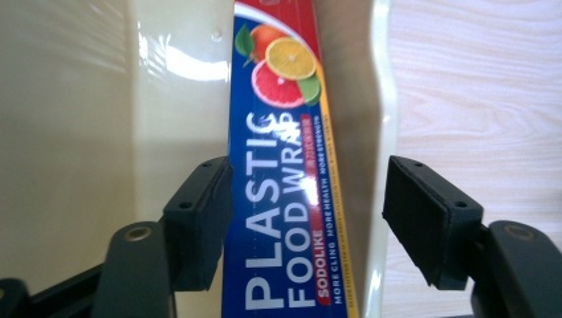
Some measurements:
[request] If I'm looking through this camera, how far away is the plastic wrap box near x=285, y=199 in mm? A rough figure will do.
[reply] 101 millimetres.
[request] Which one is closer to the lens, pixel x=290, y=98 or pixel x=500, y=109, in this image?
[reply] Pixel x=290, y=98.
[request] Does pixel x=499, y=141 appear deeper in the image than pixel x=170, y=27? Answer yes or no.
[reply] Yes.
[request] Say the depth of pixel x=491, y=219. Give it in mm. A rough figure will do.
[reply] 342 millimetres.
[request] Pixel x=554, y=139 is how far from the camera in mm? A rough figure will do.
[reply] 338 millimetres.
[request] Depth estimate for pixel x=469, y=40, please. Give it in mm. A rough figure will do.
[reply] 293 millimetres.
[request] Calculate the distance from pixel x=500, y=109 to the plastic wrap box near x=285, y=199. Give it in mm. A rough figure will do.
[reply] 332 millimetres.
